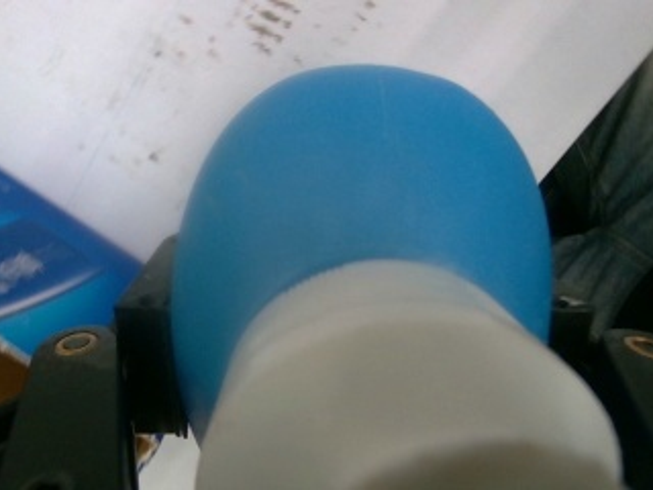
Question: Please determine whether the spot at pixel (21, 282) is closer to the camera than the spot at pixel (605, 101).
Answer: Yes.

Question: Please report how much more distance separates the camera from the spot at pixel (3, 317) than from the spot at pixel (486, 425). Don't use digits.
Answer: Sixteen centimetres.

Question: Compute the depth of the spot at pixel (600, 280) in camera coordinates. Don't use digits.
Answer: Fifty centimetres.

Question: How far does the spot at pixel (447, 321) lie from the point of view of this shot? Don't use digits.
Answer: Six centimetres.

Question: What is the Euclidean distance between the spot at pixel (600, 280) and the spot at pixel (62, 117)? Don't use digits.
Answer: Fifty-four centimetres.

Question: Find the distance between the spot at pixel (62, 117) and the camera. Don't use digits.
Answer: Thirty-three centimetres.

